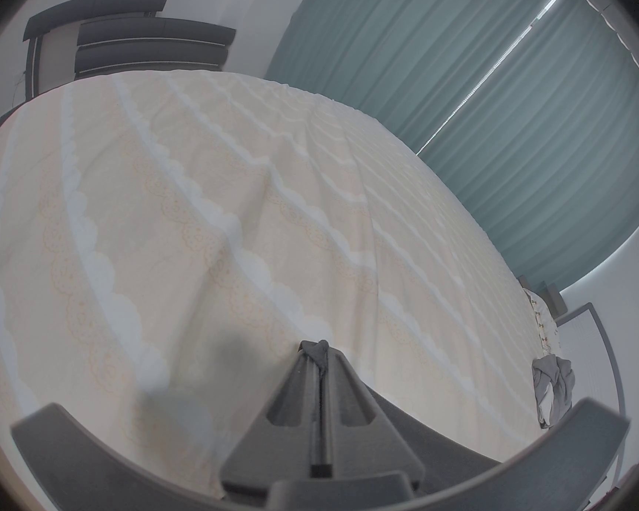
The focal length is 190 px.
- what is distance of pixel (215, 223) to the camera
In centimetres, please.
= 11.1
- what is distance of pixel (276, 283) to the camera
In centimetres, please.
= 11.4
- what is distance of pixel (219, 107) to the camera
In centimetres, please.
= 19.1
- what is distance of pixel (406, 176) to the camera
In centimetres, please.
= 44.3
- what is distance of pixel (479, 299) to the camera
In centimetres, please.
= 28.8
- what is distance of pixel (423, 329) to the camera
In centimetres, please.
= 16.2
- Give me the range from the camera to pixel (257, 341). In centimetres, please.
= 9.1
